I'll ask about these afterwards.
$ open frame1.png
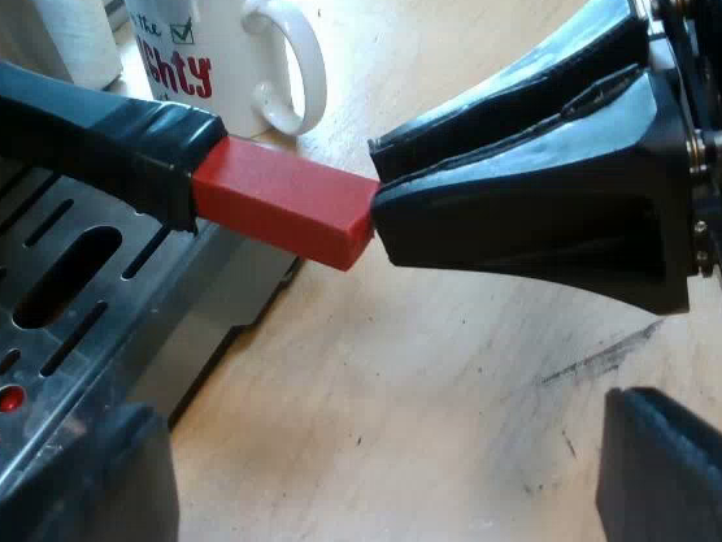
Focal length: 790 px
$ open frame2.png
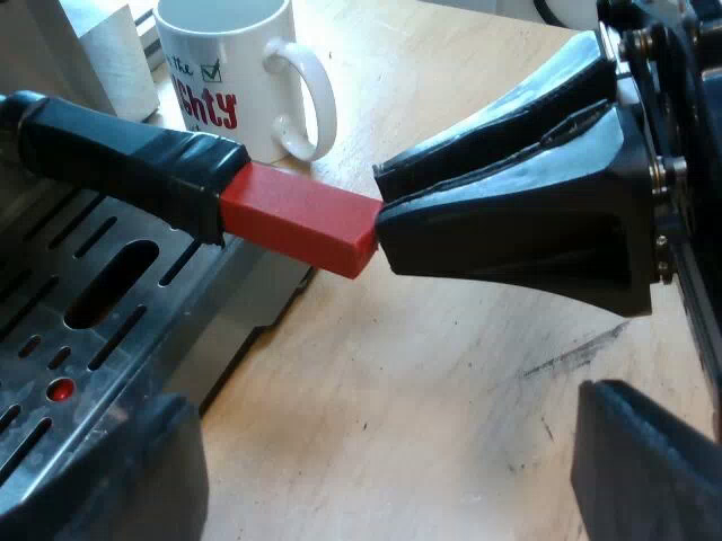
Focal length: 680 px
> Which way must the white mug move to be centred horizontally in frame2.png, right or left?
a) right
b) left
a
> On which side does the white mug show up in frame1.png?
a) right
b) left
b
